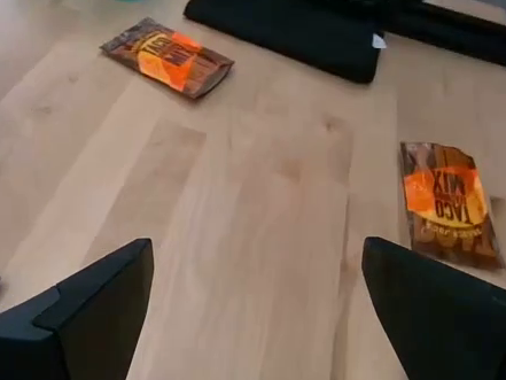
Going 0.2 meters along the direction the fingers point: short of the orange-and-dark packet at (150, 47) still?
Yes.

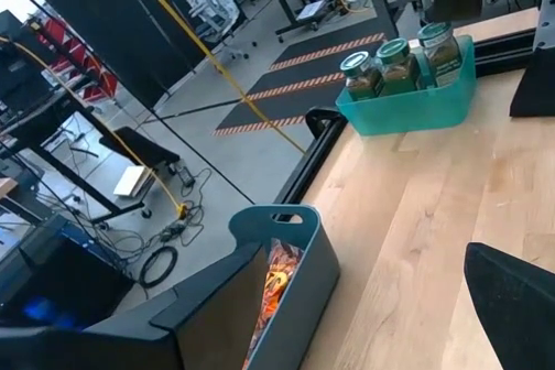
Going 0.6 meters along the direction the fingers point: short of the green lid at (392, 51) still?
No.

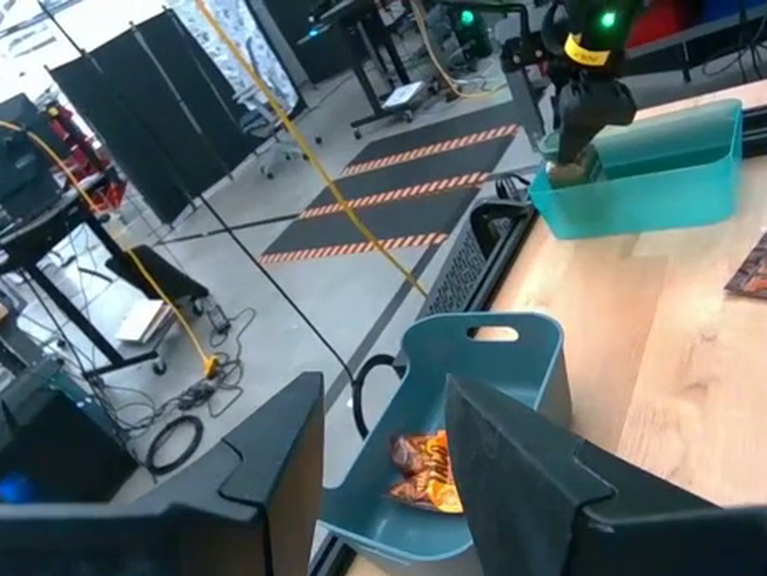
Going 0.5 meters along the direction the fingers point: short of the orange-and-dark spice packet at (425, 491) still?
No.

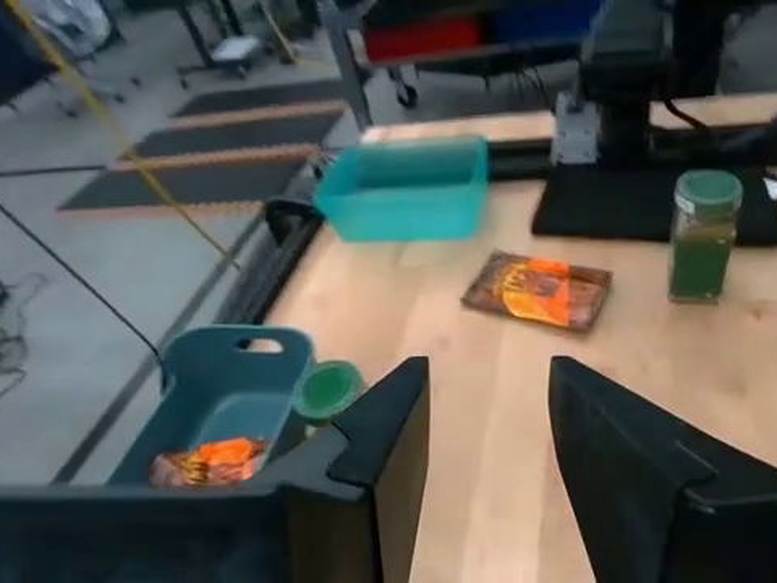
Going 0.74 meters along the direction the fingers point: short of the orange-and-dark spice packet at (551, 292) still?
No.

